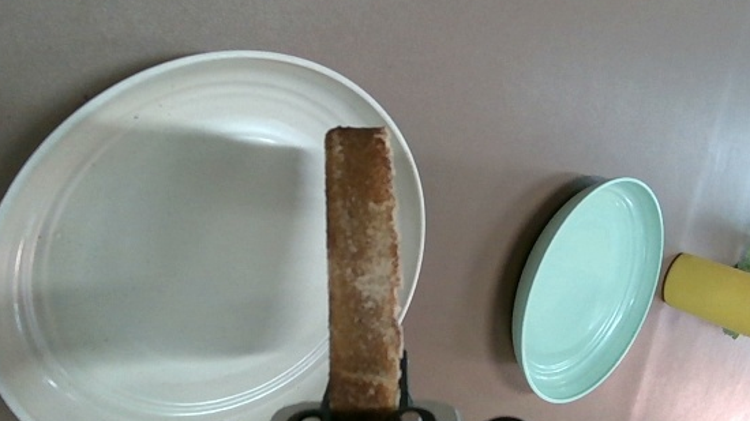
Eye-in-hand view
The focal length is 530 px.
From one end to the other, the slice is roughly 67 mm.
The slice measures 17 mm across.
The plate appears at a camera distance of 206 mm.
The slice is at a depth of 120 mm.
